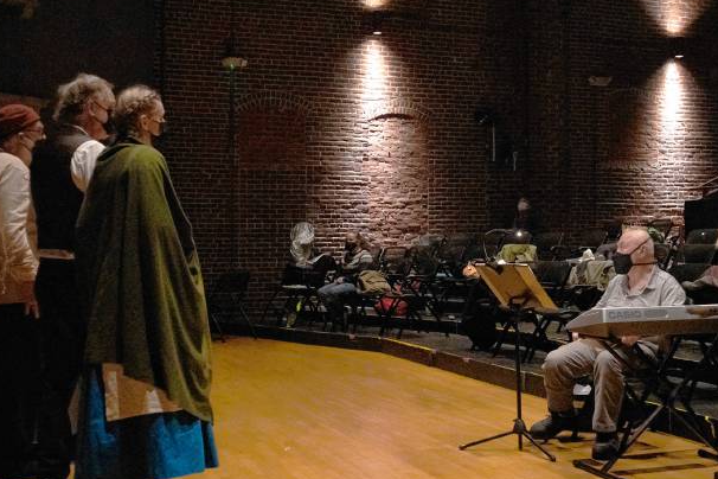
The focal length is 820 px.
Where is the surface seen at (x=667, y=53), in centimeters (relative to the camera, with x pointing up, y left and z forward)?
(268, -446, 1174)

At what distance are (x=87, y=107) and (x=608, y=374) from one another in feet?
8.70

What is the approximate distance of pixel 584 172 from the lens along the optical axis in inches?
441

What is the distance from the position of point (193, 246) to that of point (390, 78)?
8420 mm

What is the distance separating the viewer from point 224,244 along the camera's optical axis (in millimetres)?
10021

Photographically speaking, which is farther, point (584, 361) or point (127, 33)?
point (127, 33)

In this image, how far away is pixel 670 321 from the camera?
353 cm

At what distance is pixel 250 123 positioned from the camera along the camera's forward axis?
10.2 metres

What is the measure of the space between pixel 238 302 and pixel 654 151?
6387mm

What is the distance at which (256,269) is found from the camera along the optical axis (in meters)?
10.2

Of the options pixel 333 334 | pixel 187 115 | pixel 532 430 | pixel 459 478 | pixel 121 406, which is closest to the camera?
pixel 121 406

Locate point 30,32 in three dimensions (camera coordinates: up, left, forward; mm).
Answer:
(1994, 3169, 7909)

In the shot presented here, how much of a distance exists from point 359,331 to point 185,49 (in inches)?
161

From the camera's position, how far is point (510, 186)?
11.3 m

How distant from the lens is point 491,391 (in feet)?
18.9

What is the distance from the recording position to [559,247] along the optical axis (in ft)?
28.8

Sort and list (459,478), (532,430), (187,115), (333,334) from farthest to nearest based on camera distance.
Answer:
(187,115)
(333,334)
(532,430)
(459,478)

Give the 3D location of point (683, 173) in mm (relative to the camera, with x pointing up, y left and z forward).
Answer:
(952, -4695, 11797)

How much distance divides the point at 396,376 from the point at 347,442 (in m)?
2.17

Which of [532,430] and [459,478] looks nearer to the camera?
[459,478]

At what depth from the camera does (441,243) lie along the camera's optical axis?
32.8ft

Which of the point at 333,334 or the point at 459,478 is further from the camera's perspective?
the point at 333,334

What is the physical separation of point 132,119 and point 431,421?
2.84 m
